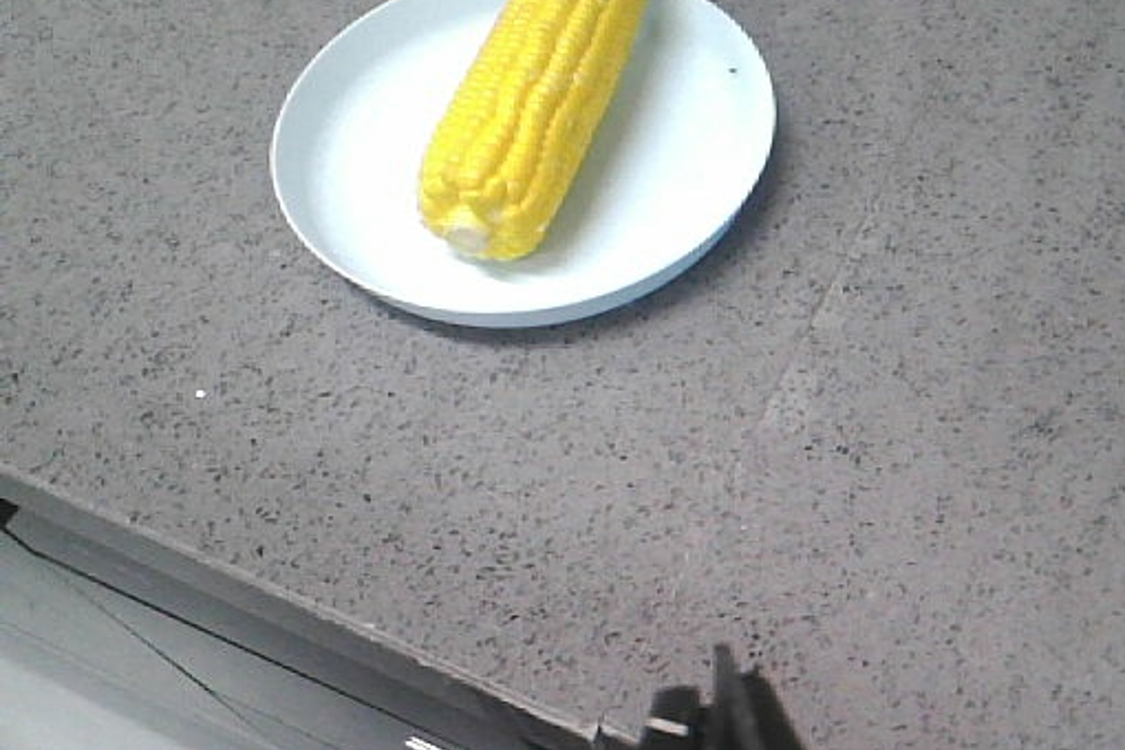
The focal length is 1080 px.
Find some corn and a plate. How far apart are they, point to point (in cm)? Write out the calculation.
Corn: pixel (508, 148), depth ≈ 35.3 cm
Plate: pixel (678, 153), depth ≈ 41.2 cm
Difference in the image plane ≈ 5.6 cm
Depth difference = 41.2 - 35.3 = 5.9 cm
Distance = √(difference in the image plane² + depth difference²) = √(5.6² + 5.9²) = 8.1 cm
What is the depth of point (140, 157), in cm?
42.8
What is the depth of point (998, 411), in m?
0.348
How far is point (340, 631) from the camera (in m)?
0.325
